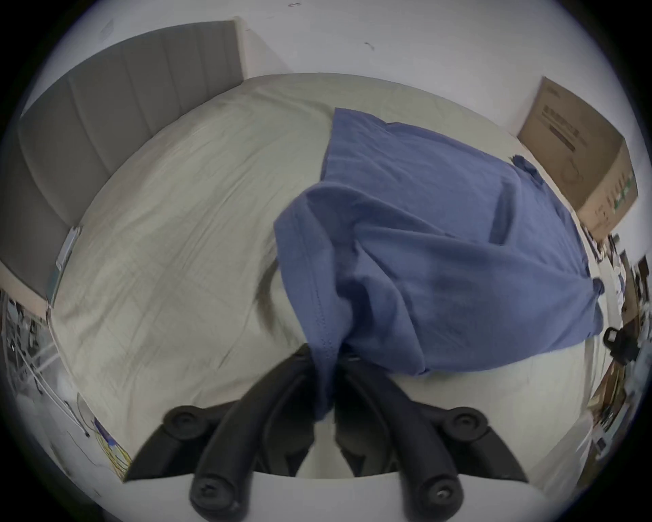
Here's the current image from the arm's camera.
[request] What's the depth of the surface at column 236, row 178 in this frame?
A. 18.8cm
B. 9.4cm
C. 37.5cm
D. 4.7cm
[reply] A
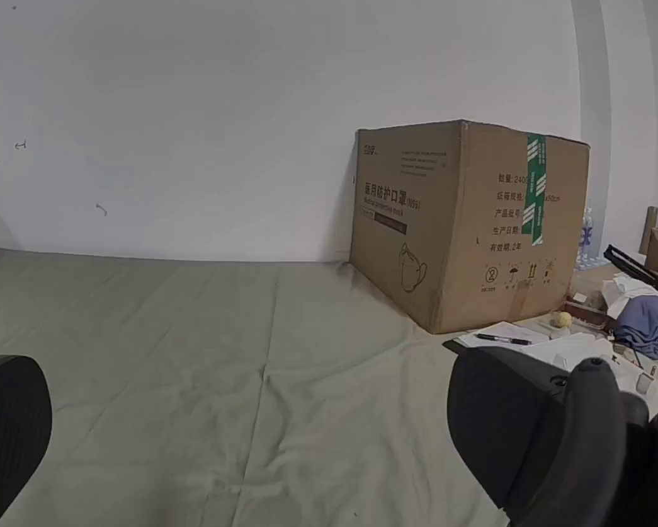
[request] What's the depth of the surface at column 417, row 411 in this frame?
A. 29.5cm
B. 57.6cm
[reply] B
